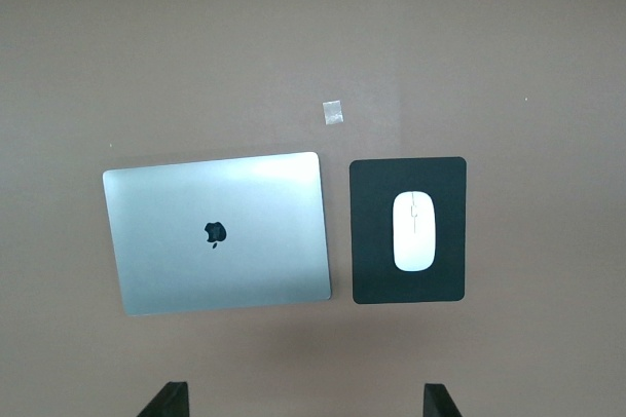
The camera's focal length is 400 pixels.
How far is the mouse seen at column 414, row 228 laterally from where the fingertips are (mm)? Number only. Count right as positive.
+127
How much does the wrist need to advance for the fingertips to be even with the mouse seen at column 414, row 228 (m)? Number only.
0.408
